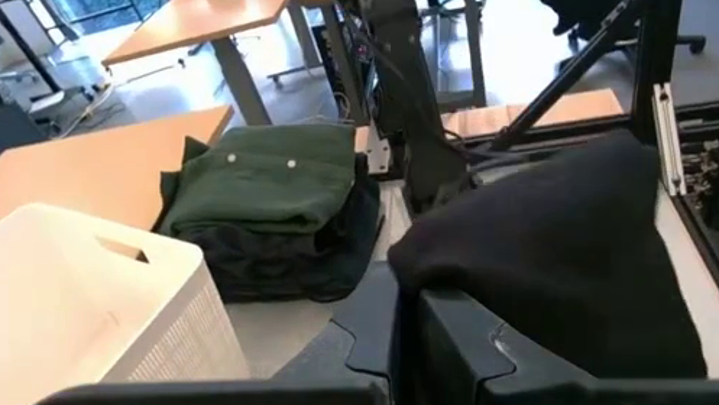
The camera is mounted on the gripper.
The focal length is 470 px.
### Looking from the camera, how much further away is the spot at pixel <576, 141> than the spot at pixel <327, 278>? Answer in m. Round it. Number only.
0.22

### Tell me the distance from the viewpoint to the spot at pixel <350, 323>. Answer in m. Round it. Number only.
0.07

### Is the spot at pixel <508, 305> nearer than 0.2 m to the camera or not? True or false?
True.

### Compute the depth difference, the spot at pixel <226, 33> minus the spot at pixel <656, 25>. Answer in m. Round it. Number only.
1.21

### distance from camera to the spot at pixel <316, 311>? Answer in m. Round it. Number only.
0.56

